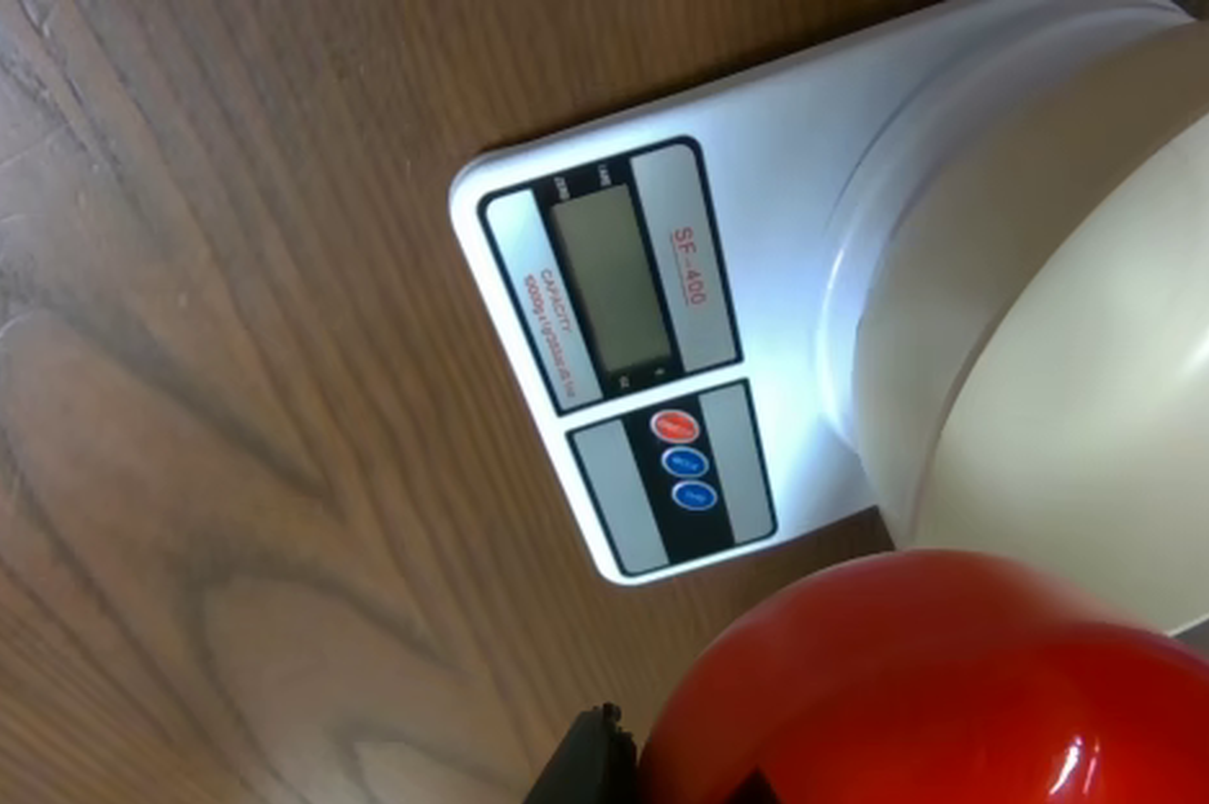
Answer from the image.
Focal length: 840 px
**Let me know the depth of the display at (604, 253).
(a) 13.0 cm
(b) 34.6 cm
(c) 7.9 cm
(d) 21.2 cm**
(d) 21.2 cm

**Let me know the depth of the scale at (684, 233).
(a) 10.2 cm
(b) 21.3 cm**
(b) 21.3 cm

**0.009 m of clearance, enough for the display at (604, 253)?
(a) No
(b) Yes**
(a) No

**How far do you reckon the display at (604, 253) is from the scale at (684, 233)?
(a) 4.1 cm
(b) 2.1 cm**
(b) 2.1 cm

